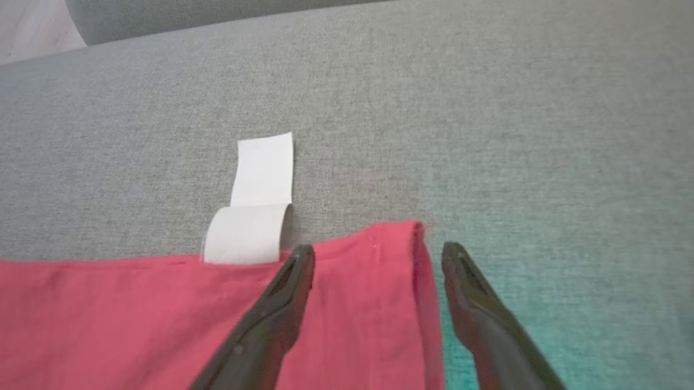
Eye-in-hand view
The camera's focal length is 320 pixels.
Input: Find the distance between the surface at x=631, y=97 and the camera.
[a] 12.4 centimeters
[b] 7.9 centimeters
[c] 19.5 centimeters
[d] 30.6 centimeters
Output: a
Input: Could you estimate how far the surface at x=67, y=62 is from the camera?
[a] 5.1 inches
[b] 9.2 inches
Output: b
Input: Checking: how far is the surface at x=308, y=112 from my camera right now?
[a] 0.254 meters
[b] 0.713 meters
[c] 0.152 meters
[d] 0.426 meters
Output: c
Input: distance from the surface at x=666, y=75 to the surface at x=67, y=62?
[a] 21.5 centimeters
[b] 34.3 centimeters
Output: b
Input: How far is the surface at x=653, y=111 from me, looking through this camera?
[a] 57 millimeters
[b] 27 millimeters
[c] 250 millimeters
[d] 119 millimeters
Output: d
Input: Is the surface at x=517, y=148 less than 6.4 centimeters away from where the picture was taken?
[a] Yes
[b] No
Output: b
